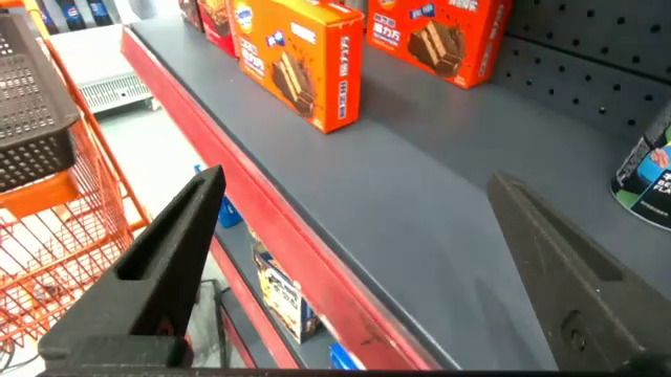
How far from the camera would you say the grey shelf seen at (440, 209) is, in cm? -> 27.3 centimeters.
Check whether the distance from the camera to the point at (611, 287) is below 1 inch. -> No.
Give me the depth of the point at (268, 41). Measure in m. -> 0.358 meters.
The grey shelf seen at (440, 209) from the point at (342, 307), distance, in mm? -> 108 millimeters.
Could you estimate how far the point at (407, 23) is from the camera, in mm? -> 444 millimeters.
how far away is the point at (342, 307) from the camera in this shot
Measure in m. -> 0.255 meters.
